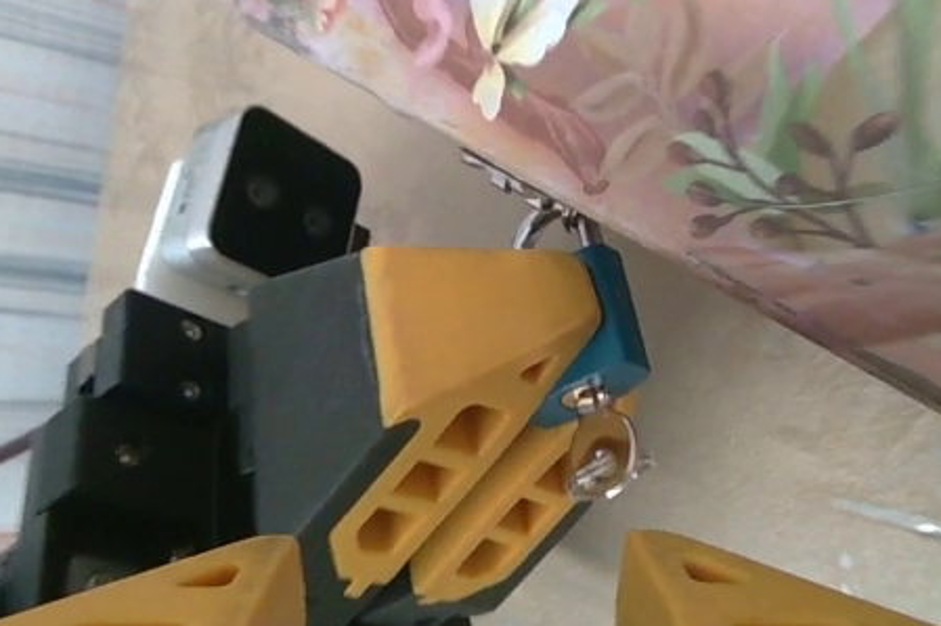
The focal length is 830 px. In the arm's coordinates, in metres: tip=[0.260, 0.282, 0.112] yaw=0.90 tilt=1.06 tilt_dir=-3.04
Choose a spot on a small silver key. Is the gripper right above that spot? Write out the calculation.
Small silver key: at (602, 451)
Going straight down, the gripper lands at: (889, 521)
Error right in the image ~ -0.022 m
Error up in the image ~ 0.013 m
Image right, in the arm's axes = (cos(yaw), sin(yaw)) = (cos(0.90), sin(0.90)) = (0.622, 0.783)
Image up, in the arm's axes = (-sin(yaw), cos(yaw)) = (-0.783, 0.622)
Move = error right * image right + error up * image up = -0.022 * (0.622, 0.783) + 0.013 * (-0.783, 0.622) = (-0.024, -0.009) m
New position = tip + move = (0.260, 0.282) + (-0.024, -0.009) = (0.236, 0.273) m
Distance to move = sqrt((-0.024)**2 + (-0.009)**2) = 0.026 m
Lined up (within 0.02 m)? 0.026 >= 0.02, so no
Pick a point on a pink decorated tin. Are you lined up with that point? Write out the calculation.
Pink decorated tin: at (797, 30)
Going straight down, the gripper lands at: (889, 521)
Error right in the image ~ 0.037 m (measured in the arm's xy plane; from this camera angle, the point appears left of the landing spot)
Error up in the image ~ 0.058 m
Image right, in the arm's axes = (cos(yaw), sin(yaw)) = (cos(0.90), sin(0.90)) = (0.622, 0.783)
Image up, in the arm's axes = (-sin(yaw), cos(yaw)) = (-0.783, 0.622)
Move = error right * image right + error up * image up = 0.037 * (0.622, 0.783) + 0.058 * (-0.783, 0.622) = (-0.022, 0.065) m
New position = tip + move = (0.260, 0.282) + (-0.022, 0.065) = (0.238, 0.347) m
Distance to move = sqrt((-0.022)**2 + 0.065**2) = 0.069 m
Lined up (within 0.02 m)? 0.069 >= 0.02, so no
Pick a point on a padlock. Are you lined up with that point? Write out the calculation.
Padlock: at (615, 340)
Going straight down, the gripper lands at: (889, 521)
Error right in the image ~ -0.011 m
Error up in the image ~ 0.030 m
Image right, in the arm's axes = (cos(yaw), sin(yaw)) = (cos(0.90), sin(0.90)) = (0.622, 0.783)
Image up, in the arm's axes = (-sin(yaw), cos(yaw)) = (-0.783, 0.622)
Move = error right * image right + error up * image up = -0.011 * (0.622, 0.783) + 0.030 * (-0.783, 0.622) = (-0.030, 0.010) m
New position = tip + move = (0.260, 0.282) + (-0.030, 0.010) = (0.230, 0.292) m
Distance to move = sqrt((-0.030)**2 + 0.010**2) = 0.032 m
Lined up (within 0.02 m)? 0.032 >= 0.02, so no
